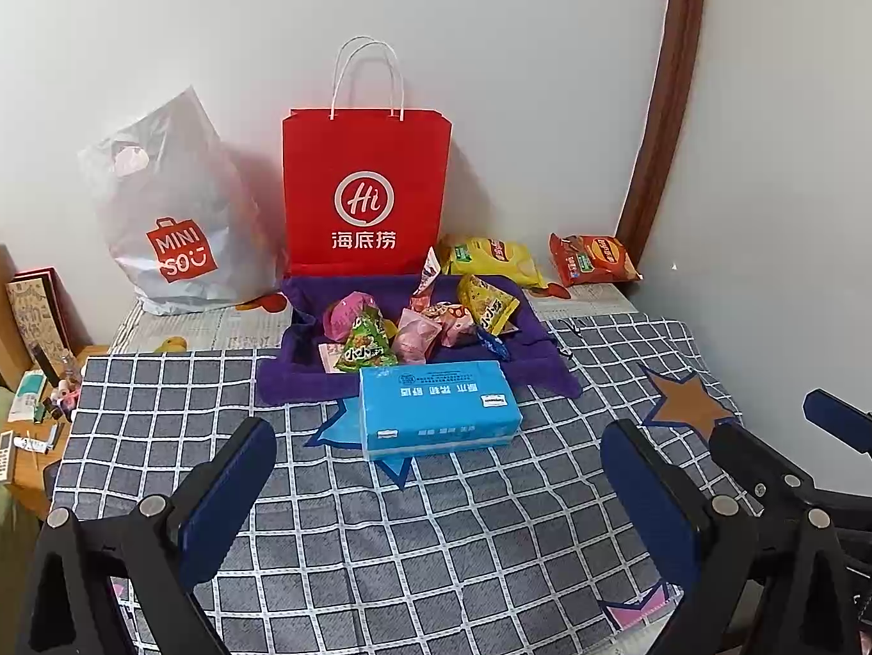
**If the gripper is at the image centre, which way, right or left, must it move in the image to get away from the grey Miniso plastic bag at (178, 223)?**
right

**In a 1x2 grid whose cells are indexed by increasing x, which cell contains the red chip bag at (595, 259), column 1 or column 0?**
column 1

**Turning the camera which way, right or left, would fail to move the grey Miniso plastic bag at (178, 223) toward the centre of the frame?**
right

